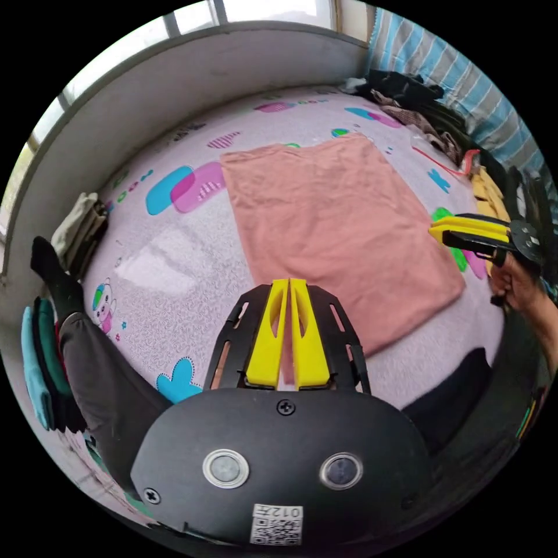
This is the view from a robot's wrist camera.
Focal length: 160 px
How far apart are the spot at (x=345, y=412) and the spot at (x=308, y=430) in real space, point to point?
1.5 cm
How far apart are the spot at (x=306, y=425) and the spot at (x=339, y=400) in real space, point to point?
1.5 cm
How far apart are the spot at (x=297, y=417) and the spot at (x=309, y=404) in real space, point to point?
0.6 cm
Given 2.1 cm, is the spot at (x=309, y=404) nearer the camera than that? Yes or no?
no
